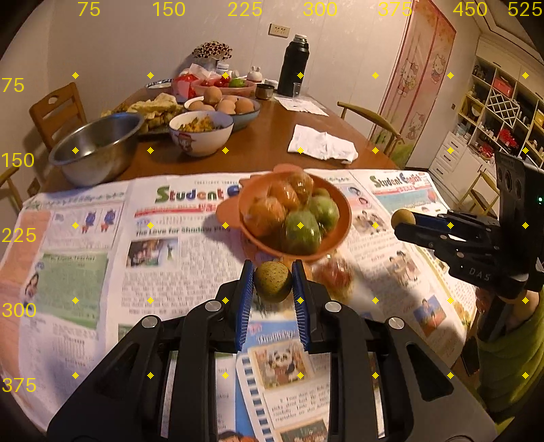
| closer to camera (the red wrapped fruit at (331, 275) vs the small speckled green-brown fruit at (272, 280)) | The small speckled green-brown fruit. |
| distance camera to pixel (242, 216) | 22.7 centimeters. |
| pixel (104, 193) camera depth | 23.5 centimeters. |
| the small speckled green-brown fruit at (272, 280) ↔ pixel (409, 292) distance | 21.0 centimeters. |
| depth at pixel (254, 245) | 22.6 centimeters. |
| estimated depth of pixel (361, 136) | 59.4 centimeters. |
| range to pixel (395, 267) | 23.5 centimeters. |
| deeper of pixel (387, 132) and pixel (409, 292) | Pixel (387, 132). |
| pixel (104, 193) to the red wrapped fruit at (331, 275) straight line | 32.1 centimeters. |
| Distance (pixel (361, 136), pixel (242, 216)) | 55.1 centimeters. |
